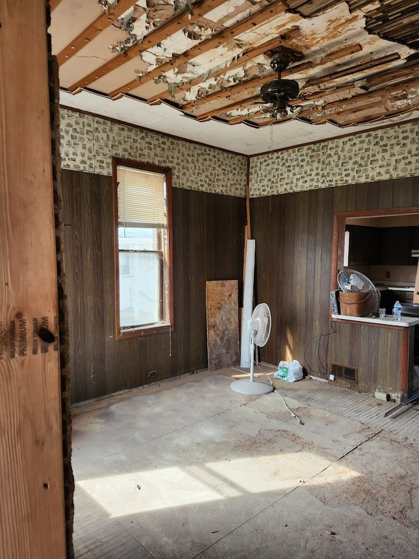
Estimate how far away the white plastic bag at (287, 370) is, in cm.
483.6
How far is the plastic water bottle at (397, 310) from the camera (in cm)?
427.0
